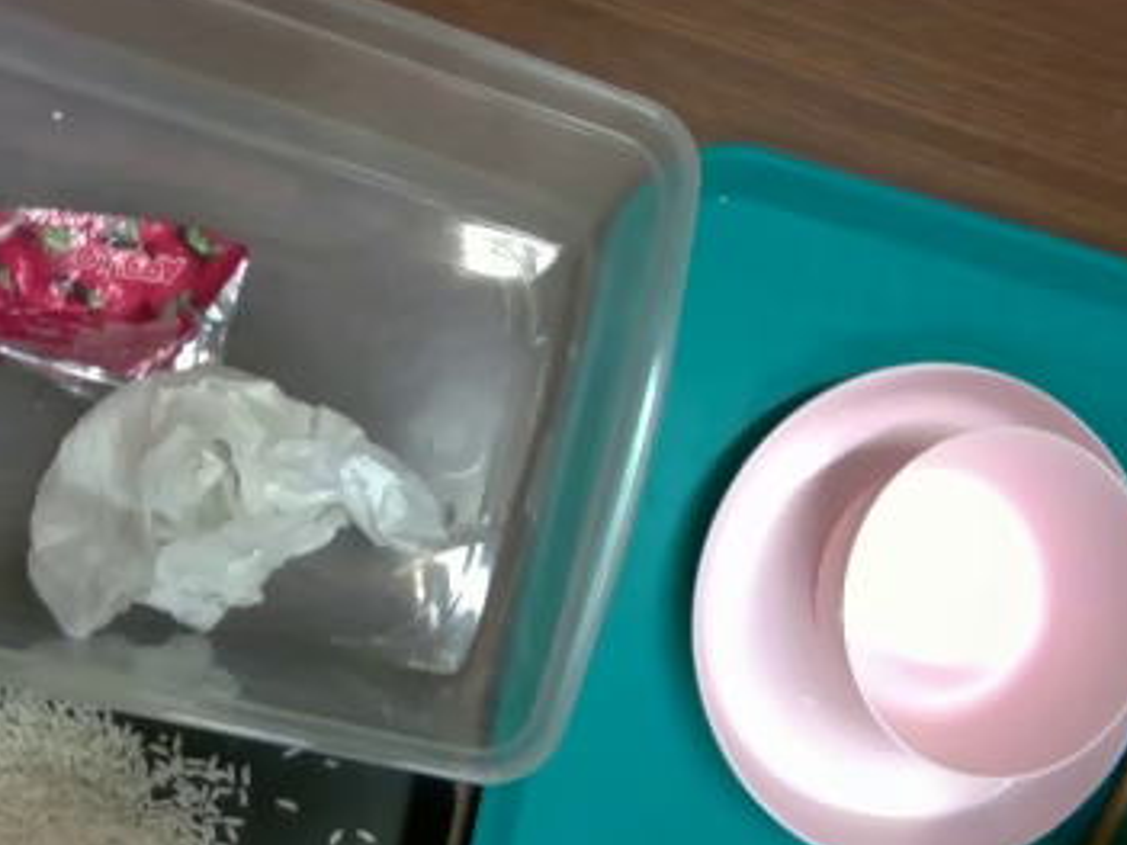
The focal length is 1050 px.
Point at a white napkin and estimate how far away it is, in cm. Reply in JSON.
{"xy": [210, 477], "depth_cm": 30.9}
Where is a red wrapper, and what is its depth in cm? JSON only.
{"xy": [91, 297], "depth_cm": 32.1}
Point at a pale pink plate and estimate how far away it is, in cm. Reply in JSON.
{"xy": [862, 798], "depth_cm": 38.8}
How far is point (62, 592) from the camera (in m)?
0.296
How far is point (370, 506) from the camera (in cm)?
33.5
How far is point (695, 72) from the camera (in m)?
0.381
